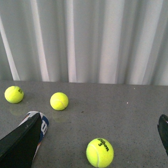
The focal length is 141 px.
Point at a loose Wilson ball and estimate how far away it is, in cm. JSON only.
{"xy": [99, 152], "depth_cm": 32.5}
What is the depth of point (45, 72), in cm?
71.7
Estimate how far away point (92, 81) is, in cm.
75.7
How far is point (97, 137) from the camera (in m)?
0.43
